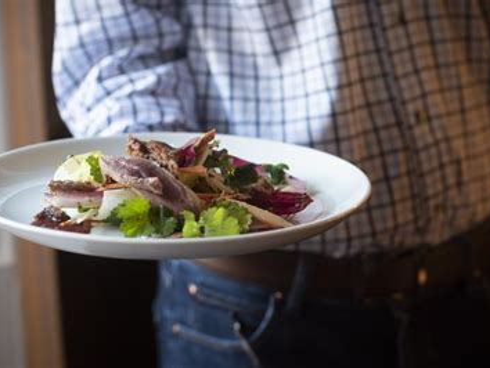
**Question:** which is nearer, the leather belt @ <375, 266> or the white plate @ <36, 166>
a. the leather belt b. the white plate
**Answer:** b

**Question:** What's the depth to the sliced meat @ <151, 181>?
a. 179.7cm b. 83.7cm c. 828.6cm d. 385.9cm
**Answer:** b

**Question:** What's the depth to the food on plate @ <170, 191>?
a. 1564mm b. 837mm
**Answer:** b

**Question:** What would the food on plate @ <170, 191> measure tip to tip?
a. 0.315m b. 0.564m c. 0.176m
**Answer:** c

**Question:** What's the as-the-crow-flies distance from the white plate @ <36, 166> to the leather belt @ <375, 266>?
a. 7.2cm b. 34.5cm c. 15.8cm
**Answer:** b

